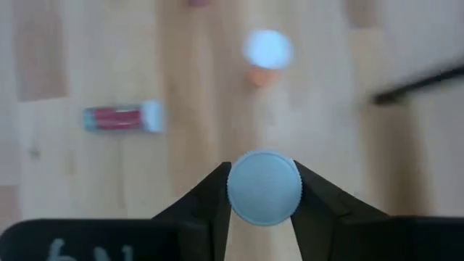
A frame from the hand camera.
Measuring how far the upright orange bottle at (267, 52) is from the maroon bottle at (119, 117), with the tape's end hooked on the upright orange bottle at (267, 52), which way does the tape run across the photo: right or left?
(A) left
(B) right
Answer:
A
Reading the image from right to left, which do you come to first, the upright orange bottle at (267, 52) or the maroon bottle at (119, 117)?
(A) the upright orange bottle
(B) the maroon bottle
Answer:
A
